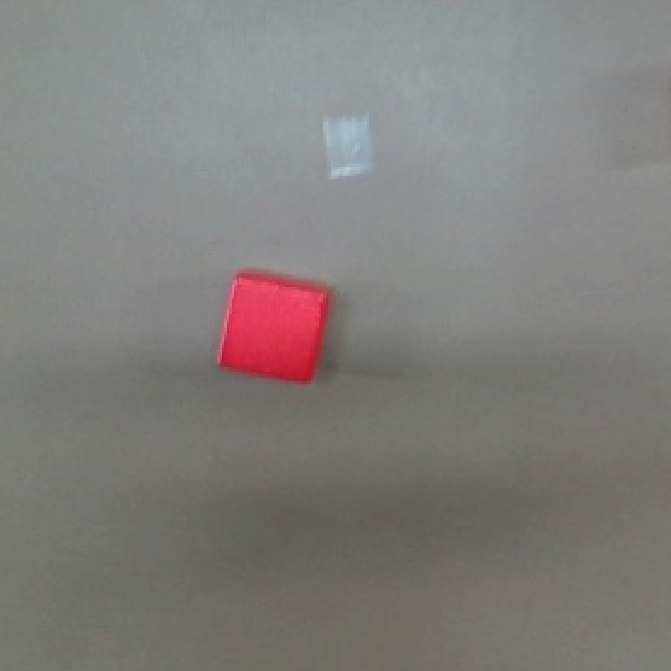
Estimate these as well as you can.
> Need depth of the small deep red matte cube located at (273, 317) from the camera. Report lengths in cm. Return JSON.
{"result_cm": 47.6}
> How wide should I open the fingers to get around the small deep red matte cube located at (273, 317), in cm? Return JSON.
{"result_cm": 5.0}
